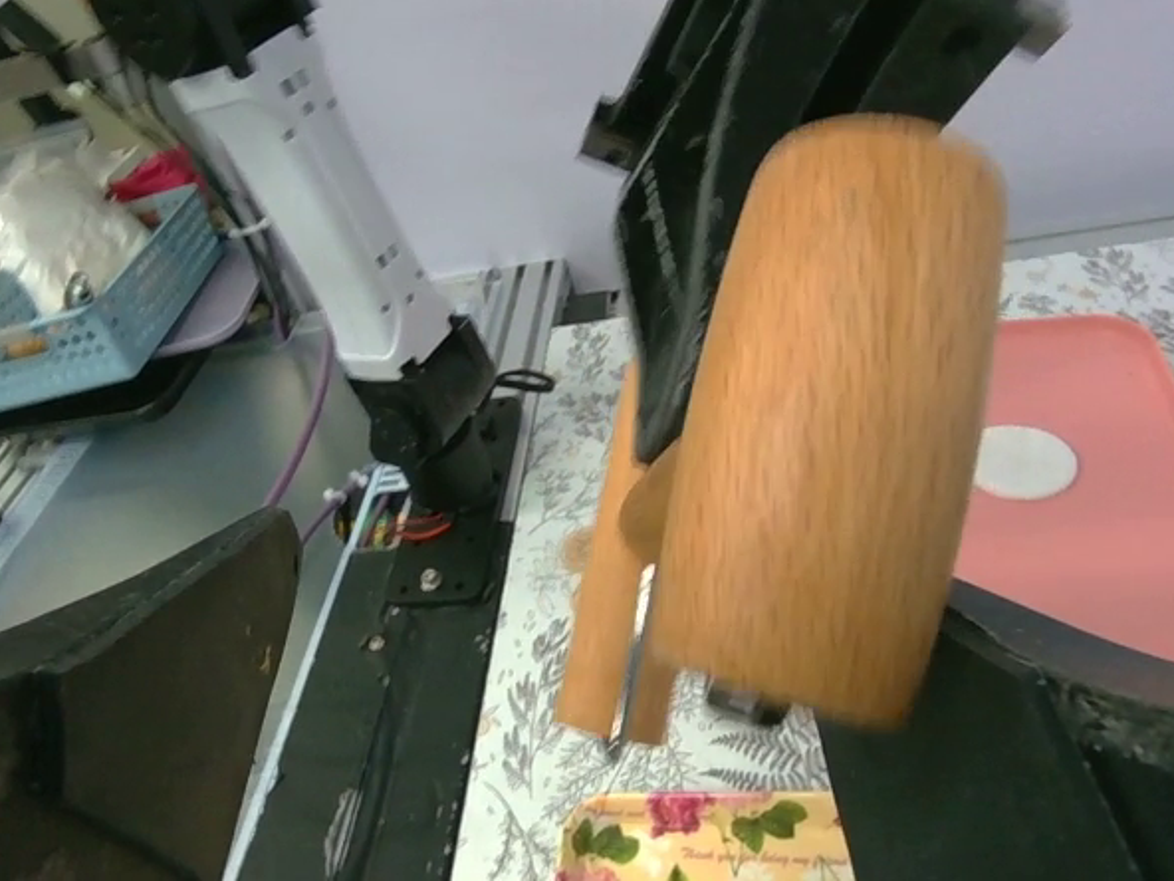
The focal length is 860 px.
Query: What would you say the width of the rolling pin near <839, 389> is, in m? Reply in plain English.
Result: The width across the rolling pin near <839, 389> works out to 0.030 m.
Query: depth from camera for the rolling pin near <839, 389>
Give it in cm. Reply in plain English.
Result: From where the picture was taken, the rolling pin near <839, 389> is about 8.5 cm away.
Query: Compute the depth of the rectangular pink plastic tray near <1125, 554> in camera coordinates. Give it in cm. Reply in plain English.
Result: Looking through the camera, the rectangular pink plastic tray near <1125, 554> is about 46.4 cm away.
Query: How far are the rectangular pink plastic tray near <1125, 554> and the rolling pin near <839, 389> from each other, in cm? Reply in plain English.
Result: The 3D distance between the rectangular pink plastic tray near <1125, 554> and the rolling pin near <839, 389> comes to 48.4 cm.
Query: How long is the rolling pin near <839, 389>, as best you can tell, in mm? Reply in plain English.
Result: The longest visible dimension of the rolling pin near <839, 389> is 62 mm.
